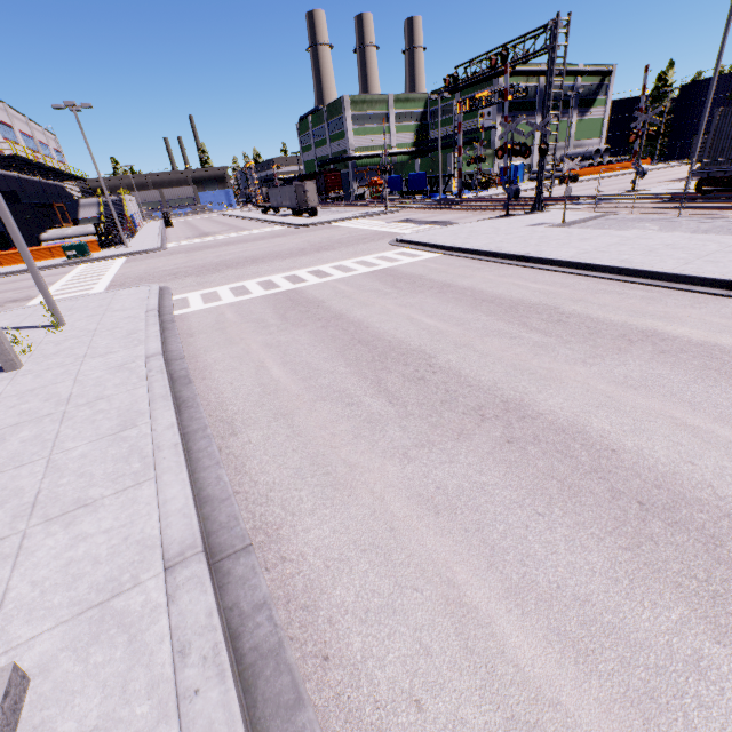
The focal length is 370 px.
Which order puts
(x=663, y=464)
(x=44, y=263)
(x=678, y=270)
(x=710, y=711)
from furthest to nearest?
1. (x=44, y=263)
2. (x=678, y=270)
3. (x=663, y=464)
4. (x=710, y=711)

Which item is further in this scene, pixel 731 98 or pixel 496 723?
pixel 731 98

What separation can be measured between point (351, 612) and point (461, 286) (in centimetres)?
956

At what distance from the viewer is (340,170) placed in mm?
60656

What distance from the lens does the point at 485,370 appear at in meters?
6.32

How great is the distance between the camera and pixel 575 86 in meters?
56.4

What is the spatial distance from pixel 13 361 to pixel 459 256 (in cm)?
1387

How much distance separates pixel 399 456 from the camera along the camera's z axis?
181 inches

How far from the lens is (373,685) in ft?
8.37

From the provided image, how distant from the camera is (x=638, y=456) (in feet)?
13.7

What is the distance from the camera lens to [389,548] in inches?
137

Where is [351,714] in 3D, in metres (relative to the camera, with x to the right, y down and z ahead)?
(-0.09, 2.31, 2.43)

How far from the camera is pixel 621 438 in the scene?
14.6 ft

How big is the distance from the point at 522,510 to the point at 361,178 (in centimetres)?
6584

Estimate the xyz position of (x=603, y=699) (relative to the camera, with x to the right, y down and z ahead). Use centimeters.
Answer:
(153, 215, 236)

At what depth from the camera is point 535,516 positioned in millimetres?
3621

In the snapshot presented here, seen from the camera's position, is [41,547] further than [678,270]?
No

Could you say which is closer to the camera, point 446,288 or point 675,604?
point 675,604

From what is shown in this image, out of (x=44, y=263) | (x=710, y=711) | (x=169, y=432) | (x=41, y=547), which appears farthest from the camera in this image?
(x=44, y=263)

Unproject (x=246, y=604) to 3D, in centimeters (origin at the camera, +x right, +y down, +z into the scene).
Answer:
(-101, 201, 308)

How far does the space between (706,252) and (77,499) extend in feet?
49.7

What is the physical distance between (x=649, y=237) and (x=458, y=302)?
28.5 ft

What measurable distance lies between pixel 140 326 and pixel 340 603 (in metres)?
9.57
